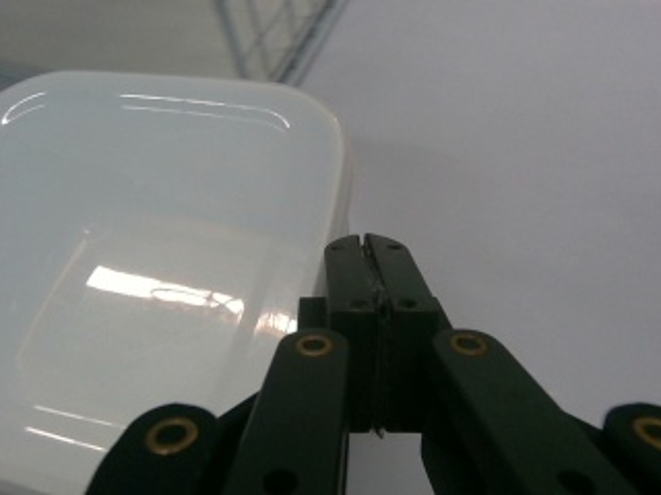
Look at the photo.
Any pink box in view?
no
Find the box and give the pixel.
(114, 269)
